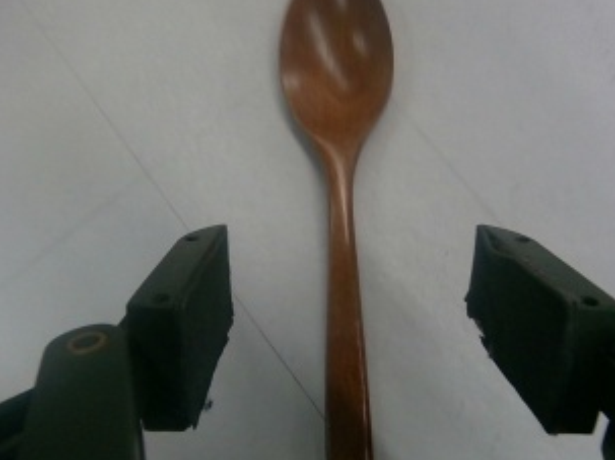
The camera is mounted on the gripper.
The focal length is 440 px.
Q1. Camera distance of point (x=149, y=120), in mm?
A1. 175 millimetres

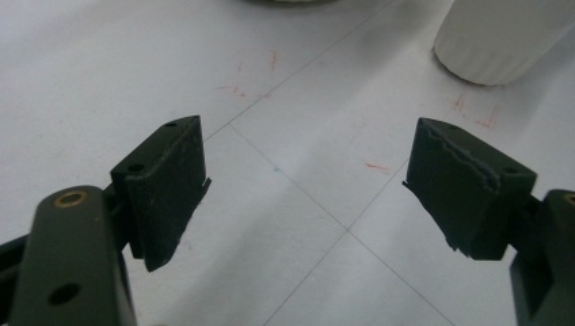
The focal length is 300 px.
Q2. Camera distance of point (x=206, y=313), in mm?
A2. 129 millimetres

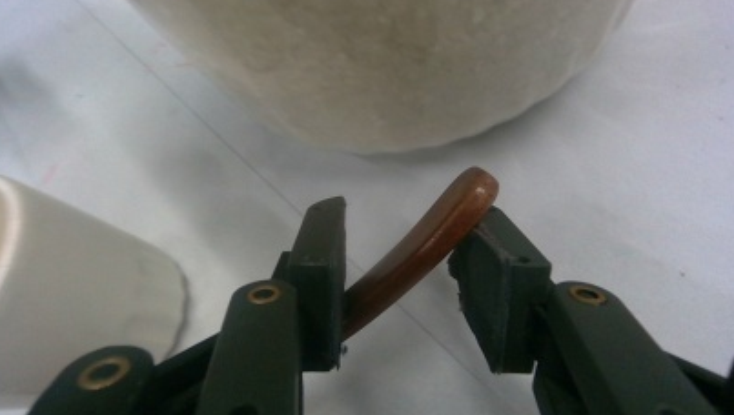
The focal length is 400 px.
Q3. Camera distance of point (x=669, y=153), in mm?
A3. 125 millimetres

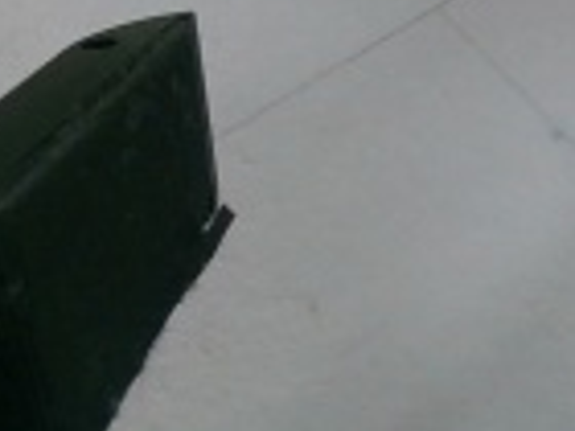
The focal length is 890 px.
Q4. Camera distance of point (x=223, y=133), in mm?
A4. 190 millimetres

